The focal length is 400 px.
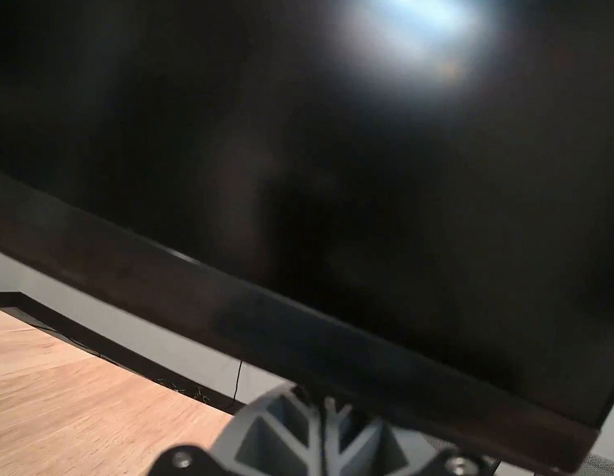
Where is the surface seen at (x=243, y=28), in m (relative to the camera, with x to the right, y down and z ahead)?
(-0.011, -0.037, 0.070)

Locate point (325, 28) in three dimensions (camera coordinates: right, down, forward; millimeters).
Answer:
(3, -37, 70)

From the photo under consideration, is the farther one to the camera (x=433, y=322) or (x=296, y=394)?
(x=296, y=394)

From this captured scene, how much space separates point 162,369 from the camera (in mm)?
2279

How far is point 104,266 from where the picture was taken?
0.238 feet

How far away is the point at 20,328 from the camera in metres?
0.521

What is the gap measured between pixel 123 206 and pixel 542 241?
0.079 m

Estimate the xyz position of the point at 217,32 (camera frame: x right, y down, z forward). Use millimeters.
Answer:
(-16, -37, 71)

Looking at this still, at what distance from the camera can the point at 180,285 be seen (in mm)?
74

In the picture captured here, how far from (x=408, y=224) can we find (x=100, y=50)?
0.214 ft

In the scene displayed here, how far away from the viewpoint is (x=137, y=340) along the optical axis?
2285 mm

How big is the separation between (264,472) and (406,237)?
0.060m

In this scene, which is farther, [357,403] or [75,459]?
[75,459]

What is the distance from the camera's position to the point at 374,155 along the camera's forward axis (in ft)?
0.237

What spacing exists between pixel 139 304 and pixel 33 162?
3.3 centimetres

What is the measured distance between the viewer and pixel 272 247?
0.074m

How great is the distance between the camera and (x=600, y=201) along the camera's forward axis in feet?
0.232

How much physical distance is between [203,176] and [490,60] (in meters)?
0.055

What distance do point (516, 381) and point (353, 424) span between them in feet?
0.119

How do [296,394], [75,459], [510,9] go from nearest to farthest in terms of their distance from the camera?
[510,9] < [296,394] < [75,459]

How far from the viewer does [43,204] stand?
0.072 metres

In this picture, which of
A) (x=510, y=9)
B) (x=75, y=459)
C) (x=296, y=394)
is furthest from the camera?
(x=75, y=459)

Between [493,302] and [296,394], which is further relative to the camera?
[296,394]
